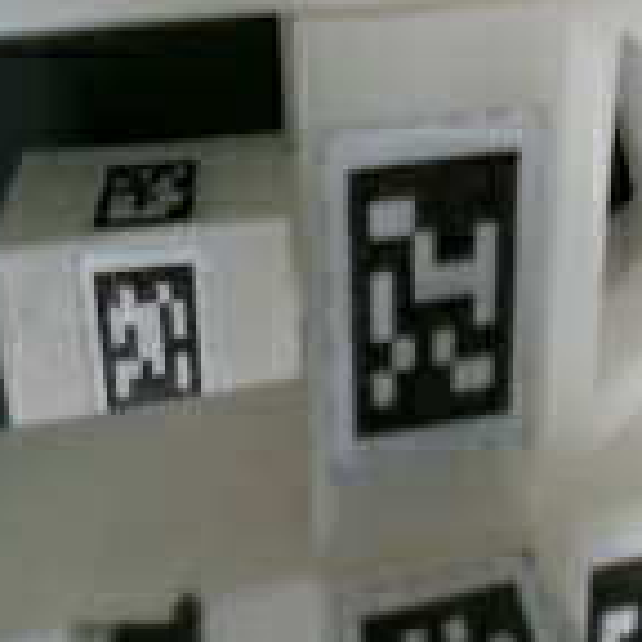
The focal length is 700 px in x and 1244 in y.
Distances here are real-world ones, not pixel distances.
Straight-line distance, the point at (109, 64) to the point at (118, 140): 1.1 centimetres.
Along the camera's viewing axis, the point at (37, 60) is 17.9 centimetres out.
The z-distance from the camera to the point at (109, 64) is 17.9 centimetres.
